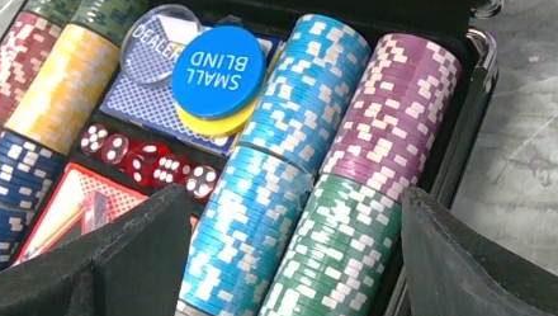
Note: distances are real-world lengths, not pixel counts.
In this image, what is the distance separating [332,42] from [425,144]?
62mm

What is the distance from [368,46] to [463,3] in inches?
1.81

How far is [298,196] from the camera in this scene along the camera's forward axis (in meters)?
0.235

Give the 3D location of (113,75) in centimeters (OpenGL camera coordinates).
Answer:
(-9.4, 4.7, -31.9)

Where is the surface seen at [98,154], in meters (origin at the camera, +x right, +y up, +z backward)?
(-0.096, 0.002, -0.299)

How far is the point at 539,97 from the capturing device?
0.243 metres

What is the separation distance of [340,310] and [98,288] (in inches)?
5.15

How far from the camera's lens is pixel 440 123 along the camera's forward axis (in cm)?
22.7

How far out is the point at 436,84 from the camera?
0.222 meters

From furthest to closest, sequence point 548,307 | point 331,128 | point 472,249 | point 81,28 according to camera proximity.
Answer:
point 81,28 → point 331,128 → point 472,249 → point 548,307

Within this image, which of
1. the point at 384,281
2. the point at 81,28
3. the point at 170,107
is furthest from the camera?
the point at 81,28

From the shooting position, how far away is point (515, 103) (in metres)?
0.247

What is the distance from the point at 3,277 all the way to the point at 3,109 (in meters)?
0.266

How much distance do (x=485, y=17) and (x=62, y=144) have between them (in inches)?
8.93

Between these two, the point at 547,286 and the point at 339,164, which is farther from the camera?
the point at 339,164

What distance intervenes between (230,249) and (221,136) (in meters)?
0.064

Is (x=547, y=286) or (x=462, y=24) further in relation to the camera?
(x=462, y=24)

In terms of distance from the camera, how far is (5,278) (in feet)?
0.292

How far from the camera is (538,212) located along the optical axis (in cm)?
22.7

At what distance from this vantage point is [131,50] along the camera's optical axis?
312 mm

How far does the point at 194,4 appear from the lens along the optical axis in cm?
30.5

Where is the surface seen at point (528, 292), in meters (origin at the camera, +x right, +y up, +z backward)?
(0.035, -0.019, -0.076)

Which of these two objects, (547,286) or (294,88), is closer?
(547,286)
